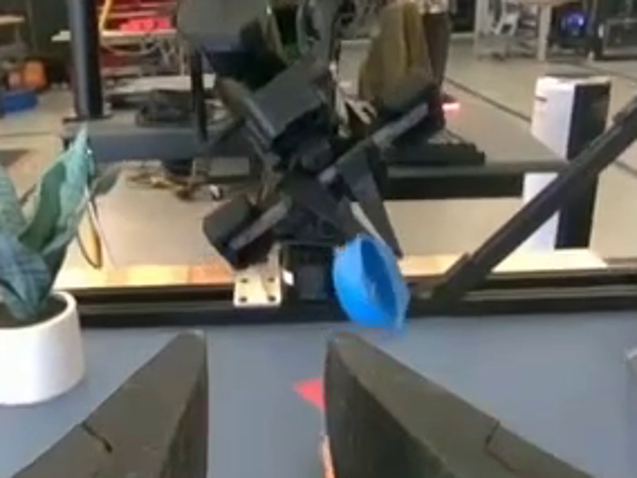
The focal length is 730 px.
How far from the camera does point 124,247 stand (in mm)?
3305

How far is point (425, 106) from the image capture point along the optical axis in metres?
0.528

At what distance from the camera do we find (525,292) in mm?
805

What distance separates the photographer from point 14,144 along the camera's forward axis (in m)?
4.326

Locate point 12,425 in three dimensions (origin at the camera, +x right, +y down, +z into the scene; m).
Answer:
(-0.260, 0.159, 0.585)

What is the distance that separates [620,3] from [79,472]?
5283 millimetres

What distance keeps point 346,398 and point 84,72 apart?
1144mm

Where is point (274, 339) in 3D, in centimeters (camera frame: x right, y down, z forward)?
(-4.7, 10.1, 73.4)

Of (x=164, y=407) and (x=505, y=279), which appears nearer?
(x=164, y=407)

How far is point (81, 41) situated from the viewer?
1.119 meters

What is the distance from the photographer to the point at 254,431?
22.98 inches

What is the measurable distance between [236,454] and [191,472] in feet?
1.640

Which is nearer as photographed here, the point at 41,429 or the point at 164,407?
the point at 164,407

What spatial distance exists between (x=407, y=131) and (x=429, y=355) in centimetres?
25.4

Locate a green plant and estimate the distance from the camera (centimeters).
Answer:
(23, 310), 62.9 centimeters

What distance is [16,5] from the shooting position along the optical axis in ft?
15.865

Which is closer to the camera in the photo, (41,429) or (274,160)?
(274,160)

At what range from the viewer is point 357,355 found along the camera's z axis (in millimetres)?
99
